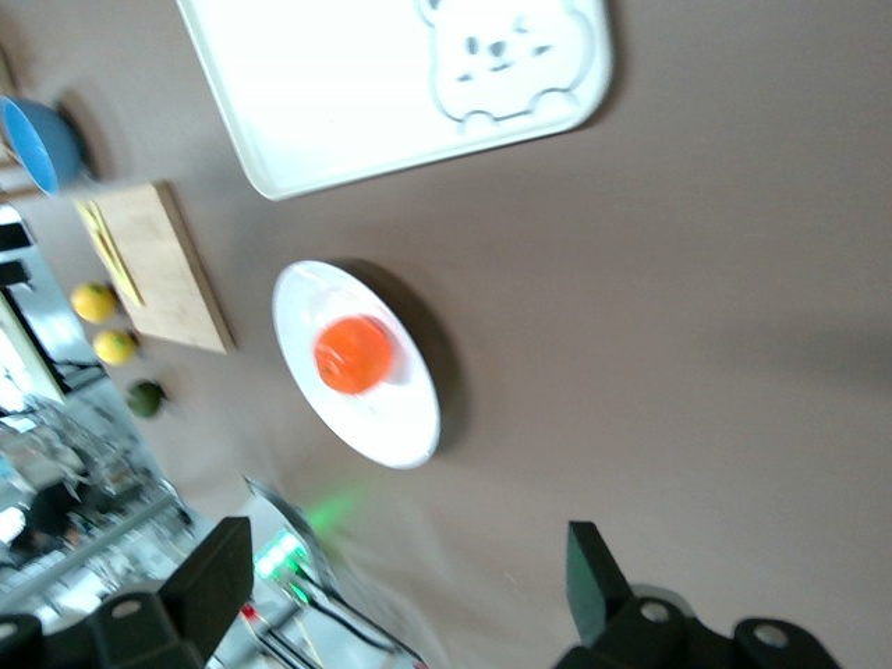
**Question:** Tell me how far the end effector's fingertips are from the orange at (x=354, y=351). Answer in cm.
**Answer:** Approx. 31.6 cm.

